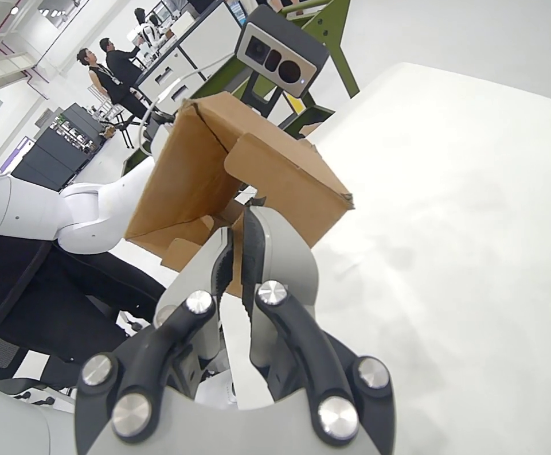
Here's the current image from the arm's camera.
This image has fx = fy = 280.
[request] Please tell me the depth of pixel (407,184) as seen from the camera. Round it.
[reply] 44 centimeters
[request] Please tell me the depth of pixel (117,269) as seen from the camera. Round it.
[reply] 77 centimeters
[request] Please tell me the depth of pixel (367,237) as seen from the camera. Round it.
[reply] 43 centimeters
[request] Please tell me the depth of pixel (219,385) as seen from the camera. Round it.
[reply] 71 centimeters
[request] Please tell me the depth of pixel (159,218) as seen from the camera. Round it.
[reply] 17 centimeters
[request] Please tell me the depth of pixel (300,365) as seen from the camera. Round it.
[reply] 7 centimeters
